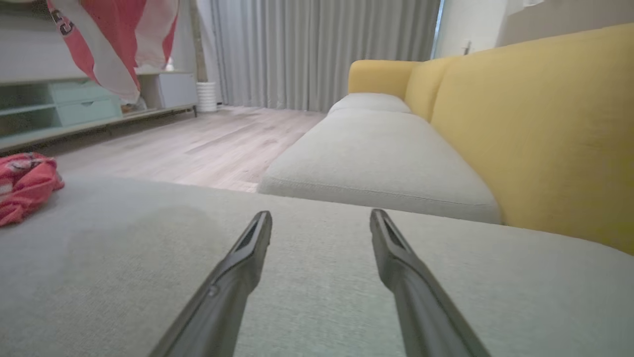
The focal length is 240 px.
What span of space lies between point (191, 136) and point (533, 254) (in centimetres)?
236.9

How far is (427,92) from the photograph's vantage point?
147.7 cm

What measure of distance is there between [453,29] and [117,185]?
2850 millimetres

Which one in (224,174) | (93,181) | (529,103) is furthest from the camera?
(224,174)

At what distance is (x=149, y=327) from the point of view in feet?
0.59

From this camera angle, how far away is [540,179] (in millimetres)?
454

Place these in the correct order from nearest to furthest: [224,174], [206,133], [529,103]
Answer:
[529,103], [224,174], [206,133]

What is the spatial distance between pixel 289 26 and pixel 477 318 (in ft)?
12.55

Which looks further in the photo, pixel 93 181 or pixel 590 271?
pixel 93 181

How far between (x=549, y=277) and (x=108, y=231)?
497 millimetres

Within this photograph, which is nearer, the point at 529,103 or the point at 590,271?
the point at 590,271

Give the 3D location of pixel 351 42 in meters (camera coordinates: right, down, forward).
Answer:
(0.438, -1.996, 3.110)

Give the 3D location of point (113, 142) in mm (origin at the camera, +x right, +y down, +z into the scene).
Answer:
(-1602, -438, 1877)

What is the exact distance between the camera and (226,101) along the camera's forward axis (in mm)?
3743

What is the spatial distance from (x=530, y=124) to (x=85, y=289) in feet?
2.48

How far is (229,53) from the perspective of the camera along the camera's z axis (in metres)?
3.45

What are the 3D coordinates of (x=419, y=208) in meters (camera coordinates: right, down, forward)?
(0.212, 0.022, 0.508)

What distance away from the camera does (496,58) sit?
737 millimetres

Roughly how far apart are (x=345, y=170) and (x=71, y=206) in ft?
1.59

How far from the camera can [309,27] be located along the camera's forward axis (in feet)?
10.25

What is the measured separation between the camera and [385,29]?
117.08 inches

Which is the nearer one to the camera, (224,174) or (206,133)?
(224,174)

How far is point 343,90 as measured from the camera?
11.056 feet
